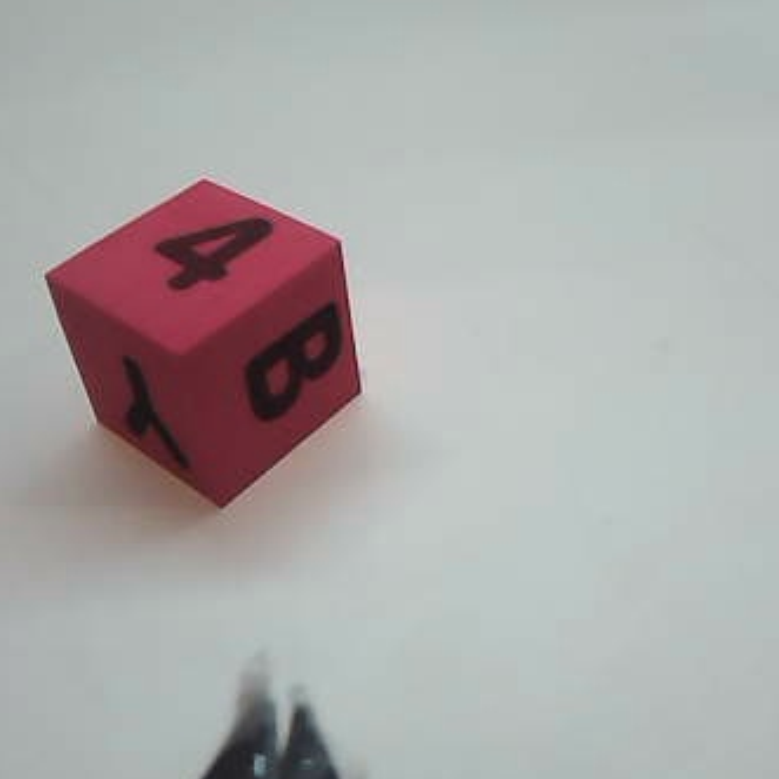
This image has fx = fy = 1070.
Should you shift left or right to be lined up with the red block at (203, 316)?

left

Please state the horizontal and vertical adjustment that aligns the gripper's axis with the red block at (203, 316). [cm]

3.3 cm left / 4.3 cm down

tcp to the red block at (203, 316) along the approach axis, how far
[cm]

13.9 cm

